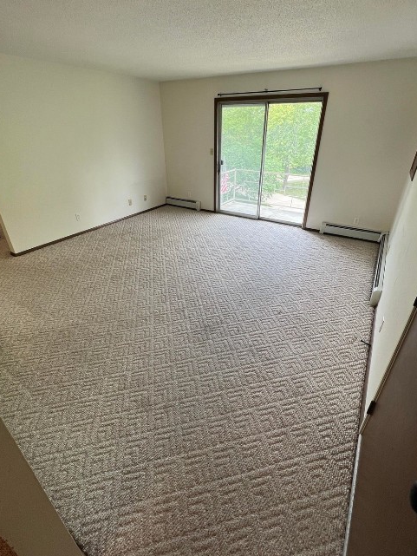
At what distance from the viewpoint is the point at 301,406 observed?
5.17 ft

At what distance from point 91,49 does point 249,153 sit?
257 cm

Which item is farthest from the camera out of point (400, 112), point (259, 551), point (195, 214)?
point (195, 214)

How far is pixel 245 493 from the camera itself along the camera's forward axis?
122cm

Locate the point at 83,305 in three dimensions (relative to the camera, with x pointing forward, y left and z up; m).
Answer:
(2.43, 1.18, -0.25)

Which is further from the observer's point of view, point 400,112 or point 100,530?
point 400,112

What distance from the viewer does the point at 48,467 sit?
133 centimetres

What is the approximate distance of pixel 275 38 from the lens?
6.69 ft

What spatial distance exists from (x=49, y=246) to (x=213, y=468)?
3496mm

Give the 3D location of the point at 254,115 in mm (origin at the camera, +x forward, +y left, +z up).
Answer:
(3831, -737, 2599)

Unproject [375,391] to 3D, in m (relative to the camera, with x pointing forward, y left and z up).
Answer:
(1.28, -0.84, -0.56)

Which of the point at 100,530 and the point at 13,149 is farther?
the point at 13,149

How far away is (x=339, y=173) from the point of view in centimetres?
347

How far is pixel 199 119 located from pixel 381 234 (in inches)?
135

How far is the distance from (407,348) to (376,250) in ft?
9.84

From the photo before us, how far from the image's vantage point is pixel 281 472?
129cm

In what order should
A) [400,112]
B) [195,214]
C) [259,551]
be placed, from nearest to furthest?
[259,551], [400,112], [195,214]

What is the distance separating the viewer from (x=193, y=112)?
13.8 feet

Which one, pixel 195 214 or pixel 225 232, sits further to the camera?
pixel 195 214

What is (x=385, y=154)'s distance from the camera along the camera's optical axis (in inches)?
123

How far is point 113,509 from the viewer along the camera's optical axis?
119 cm

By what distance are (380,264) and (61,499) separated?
319 cm

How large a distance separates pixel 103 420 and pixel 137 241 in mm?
2643
